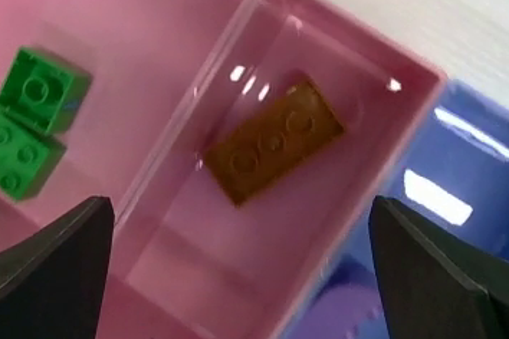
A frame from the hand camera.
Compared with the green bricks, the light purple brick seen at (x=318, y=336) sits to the right in the photo.
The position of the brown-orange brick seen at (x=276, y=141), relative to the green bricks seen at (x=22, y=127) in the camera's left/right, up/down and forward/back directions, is 12 cm to the right, 1 cm down and 1 cm back.
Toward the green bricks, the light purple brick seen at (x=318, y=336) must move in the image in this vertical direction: up.
